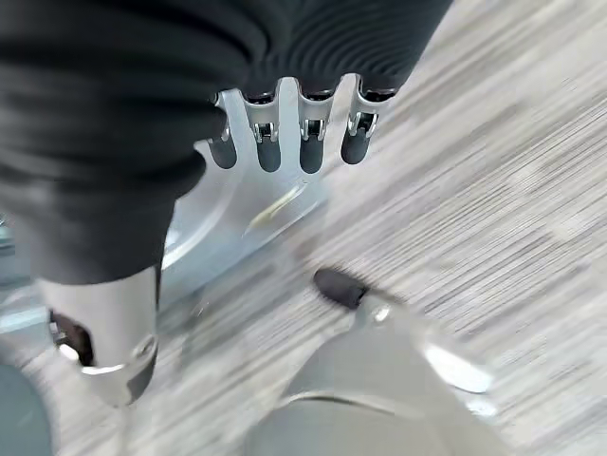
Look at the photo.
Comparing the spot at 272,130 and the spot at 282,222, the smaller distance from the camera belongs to the spot at 272,130.
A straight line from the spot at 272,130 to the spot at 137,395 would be 0.133 m long.
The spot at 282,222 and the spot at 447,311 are 0.316 m apart.
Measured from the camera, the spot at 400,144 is 0.553 m away.
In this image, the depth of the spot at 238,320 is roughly 0.569 m.
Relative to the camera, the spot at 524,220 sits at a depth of 0.492 m.
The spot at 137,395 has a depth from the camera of 0.125 m.
